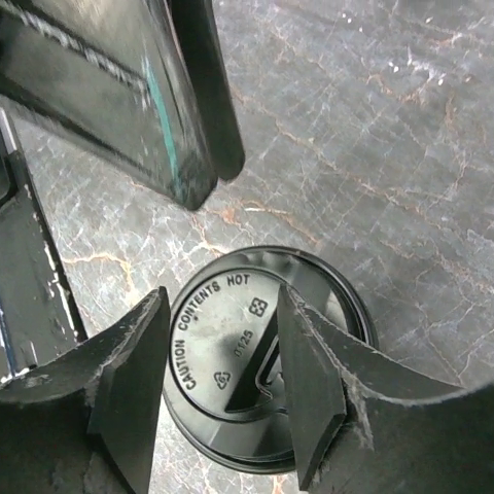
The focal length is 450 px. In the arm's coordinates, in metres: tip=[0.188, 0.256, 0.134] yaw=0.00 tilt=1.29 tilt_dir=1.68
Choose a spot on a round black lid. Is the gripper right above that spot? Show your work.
Round black lid: at (224, 378)
Spot straight below the gripper: (250, 317)
Gap right in the image ≈ -0.011 m
Gap up in the image ≈ -0.023 m
Image right, in the arm's axes = (cos(yaw), sin(yaw)) = (cos(0.00), sin(0.00)) = (1.000, 0.000)
Image up, in the arm's axes = (-sin(yaw), cos(yaw)) = (0.000, 1.000)
Move = gap right × image right + gap up × image up = -0.011 × (1.000, 0.000) + (-0.023) × (0.000, 1.000) = (-0.011, -0.023) m
New position = tip + move = (0.188, 0.256) + (-0.011, -0.023) = (0.177, 0.233) m
Distance to move = √((-0.011)² + (-0.023)²) = 0.025 m
Lined up (within 0.02 m)? 0.025 ≥ 0.02, so no
